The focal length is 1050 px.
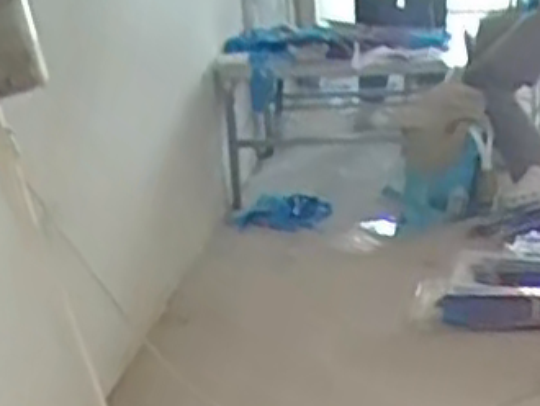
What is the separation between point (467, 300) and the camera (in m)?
2.223

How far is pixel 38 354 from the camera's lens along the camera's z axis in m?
1.513

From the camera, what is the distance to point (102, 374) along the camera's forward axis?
1555 millimetres

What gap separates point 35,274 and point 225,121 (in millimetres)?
1532

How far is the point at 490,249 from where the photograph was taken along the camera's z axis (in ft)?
7.925

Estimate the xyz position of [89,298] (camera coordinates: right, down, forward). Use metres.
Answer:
(-0.264, 0.140, 1.544)

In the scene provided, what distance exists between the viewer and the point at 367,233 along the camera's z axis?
275.6 centimetres

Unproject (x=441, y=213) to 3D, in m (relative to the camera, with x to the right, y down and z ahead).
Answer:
(0.468, 0.029, 2.846)

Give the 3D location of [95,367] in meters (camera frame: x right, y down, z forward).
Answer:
(-0.257, 0.243, 1.557)

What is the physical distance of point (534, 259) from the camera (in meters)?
2.302

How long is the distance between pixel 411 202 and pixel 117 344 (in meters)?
1.436

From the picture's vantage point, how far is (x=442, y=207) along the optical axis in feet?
9.325

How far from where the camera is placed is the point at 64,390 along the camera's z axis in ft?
5.052

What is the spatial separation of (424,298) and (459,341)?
13.6 centimetres

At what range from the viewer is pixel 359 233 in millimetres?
2746
